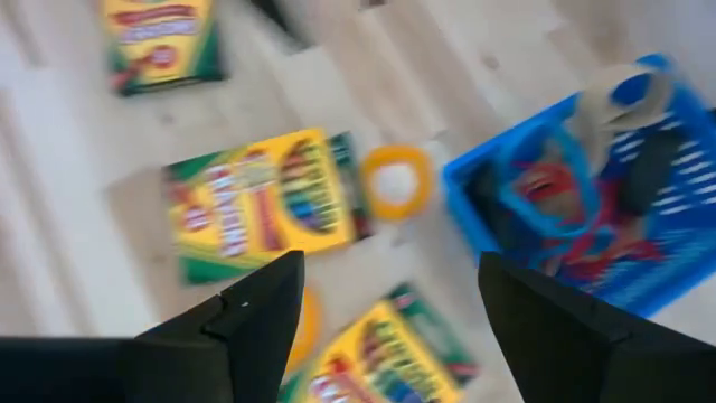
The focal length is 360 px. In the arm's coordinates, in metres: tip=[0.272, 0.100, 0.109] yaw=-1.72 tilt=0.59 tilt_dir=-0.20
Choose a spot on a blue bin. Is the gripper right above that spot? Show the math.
Blue bin: at (640, 284)
Spot straight below the gripper: (367, 277)
Error right in the picture ≈ 0.146 m
Error up in the picture ≈ -0.004 m
Picture right, in the arm's axes = (cos(yaw), sin(yaw)) = (cos(-1.72), sin(-1.72)) = (-0.149, -0.989)
Picture up, in the arm's axes = (-sin(yaw), cos(yaw)) = (0.989, -0.149)
Move = error right * picture right + error up * picture up = 0.146 * (-0.149, -0.989) + (-0.004) * (0.989, -0.149) = (-0.026, -0.144) m
Target = tip + move = (0.272, 0.100) + (-0.026, -0.144) = (0.246, -0.044) m
Length of the move = sqrt((-0.026)^2 + (-0.144)^2) = 0.146 m
Lined up (within 0.02 m)? 0.146 >= 0.02, so no
